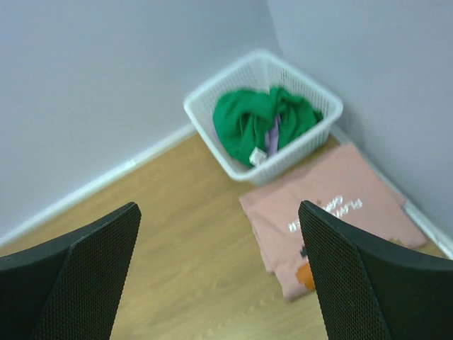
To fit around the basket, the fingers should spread 25.3 cm.
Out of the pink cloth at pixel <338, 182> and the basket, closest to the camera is the pink cloth.
